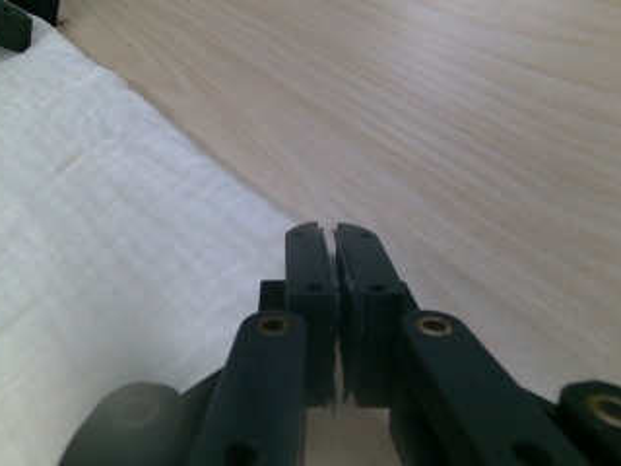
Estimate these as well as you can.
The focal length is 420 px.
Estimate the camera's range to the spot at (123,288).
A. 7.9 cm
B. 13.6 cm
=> B. 13.6 cm
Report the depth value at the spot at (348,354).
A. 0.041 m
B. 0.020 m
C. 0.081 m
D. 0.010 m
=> C. 0.081 m
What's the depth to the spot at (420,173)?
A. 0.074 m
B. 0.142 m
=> B. 0.142 m
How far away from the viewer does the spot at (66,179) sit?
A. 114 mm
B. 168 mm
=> B. 168 mm
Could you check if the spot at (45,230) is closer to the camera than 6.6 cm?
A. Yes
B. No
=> B. No
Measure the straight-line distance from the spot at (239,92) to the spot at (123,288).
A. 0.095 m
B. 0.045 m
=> A. 0.095 m
